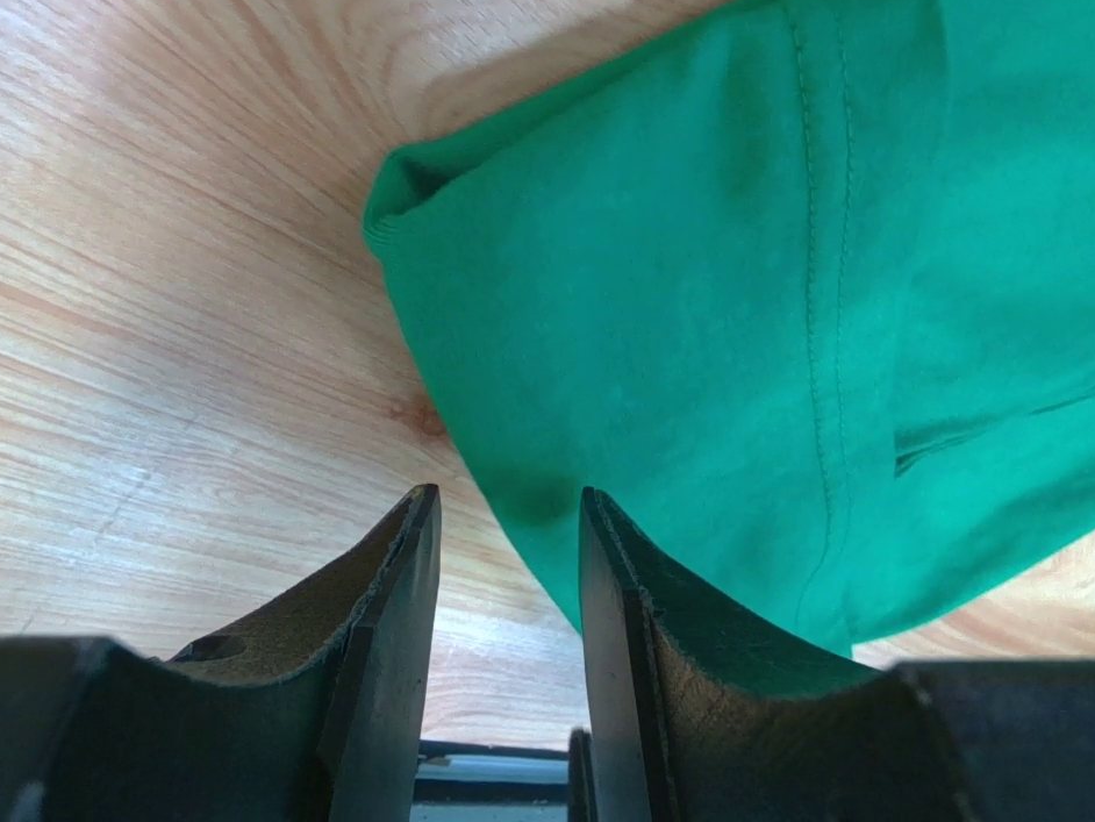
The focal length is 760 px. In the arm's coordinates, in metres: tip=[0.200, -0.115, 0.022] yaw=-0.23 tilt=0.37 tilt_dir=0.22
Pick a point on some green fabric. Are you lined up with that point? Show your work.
Green fabric: pixel (814, 277)
Where the gripper would land: (487, 457)
Error right in the picture ≈ 0.073 m
Error up in the picture ≈ 0.030 m
Picture right, in the arm's axes = (cos(yaw), sin(yaw)) = (cos(-0.23), sin(-0.23)) = (0.974, -0.228)
Picture up, in the arm's axes = (-sin(yaw), cos(yaw)) = (0.228, 0.974)
Move = error right × picture right + error up × picture up = 0.073 × (0.974, -0.228) + 0.030 × (0.228, 0.974) = (0.078, 0.013) m
New position = tip + move = (0.200, -0.115) + (0.078, 0.013) = (0.278, -0.102) m
Length of the move = √(0.078² + 0.013²) = 0.079 m
Lined up (within 0.02 m)? 0.079 ≥ 0.02, so no
